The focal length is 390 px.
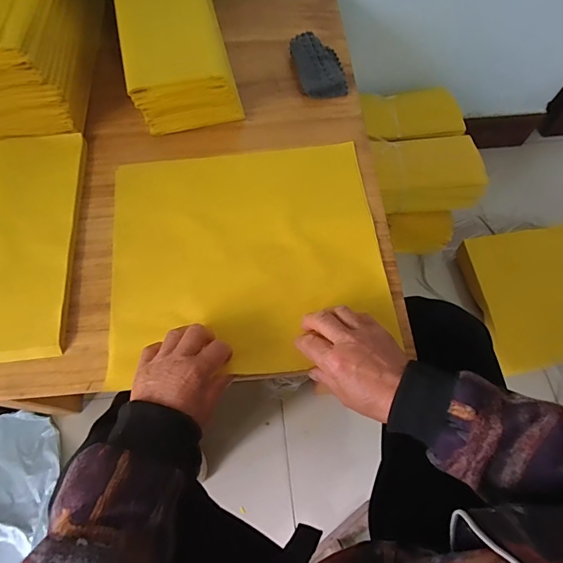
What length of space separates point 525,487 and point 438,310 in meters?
0.23

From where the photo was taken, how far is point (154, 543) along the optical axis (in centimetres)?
27.8

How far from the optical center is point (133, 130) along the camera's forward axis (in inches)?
21.84

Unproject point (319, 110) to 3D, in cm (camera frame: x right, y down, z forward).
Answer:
(5.5, -24.7, 55.9)

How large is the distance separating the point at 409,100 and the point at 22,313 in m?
0.85

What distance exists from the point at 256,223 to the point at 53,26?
1.183ft

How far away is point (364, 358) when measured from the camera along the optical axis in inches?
13.81

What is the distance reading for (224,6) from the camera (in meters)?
0.65

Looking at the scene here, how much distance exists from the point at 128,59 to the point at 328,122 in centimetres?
27.1

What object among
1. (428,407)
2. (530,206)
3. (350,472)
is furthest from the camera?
(530,206)

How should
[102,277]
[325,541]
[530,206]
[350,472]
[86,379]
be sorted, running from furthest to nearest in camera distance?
[530,206]
[350,472]
[325,541]
[102,277]
[86,379]

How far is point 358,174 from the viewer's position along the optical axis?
0.51 metres

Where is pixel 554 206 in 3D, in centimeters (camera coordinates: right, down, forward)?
(90.0, -24.7, 127.6)

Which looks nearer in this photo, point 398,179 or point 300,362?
point 300,362

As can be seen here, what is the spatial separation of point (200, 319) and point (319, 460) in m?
0.52

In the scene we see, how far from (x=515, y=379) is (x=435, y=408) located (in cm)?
69.7

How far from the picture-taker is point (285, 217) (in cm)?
48.0

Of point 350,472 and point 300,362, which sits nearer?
point 300,362

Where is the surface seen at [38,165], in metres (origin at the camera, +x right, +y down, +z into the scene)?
(-0.323, -0.154, 0.515)

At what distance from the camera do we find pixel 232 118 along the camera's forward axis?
0.53 metres

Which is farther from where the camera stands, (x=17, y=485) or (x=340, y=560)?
(x=17, y=485)

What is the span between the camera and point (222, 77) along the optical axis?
1.592 feet

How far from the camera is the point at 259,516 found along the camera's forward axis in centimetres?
75.2
